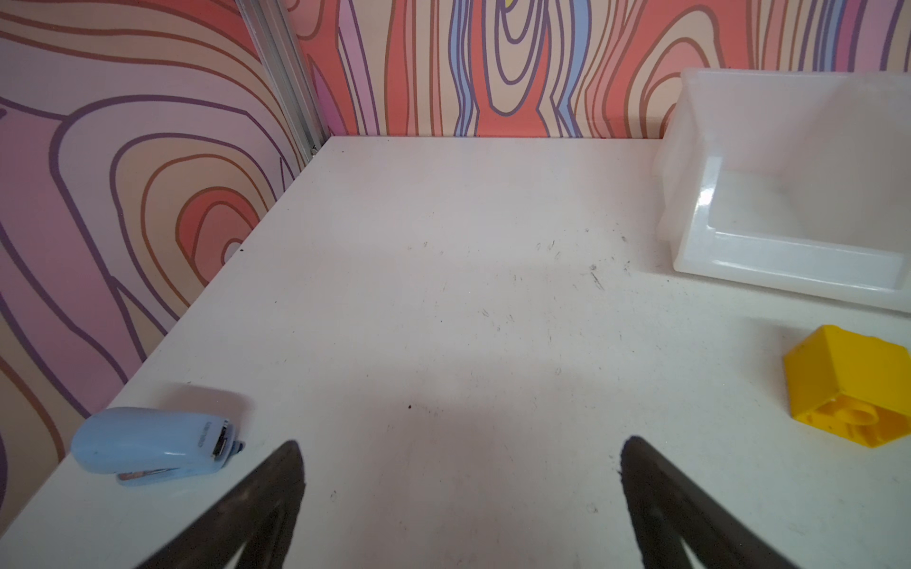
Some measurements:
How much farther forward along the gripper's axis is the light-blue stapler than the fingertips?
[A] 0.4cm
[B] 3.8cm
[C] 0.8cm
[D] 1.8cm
B
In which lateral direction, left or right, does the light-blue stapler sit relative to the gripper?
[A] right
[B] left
B
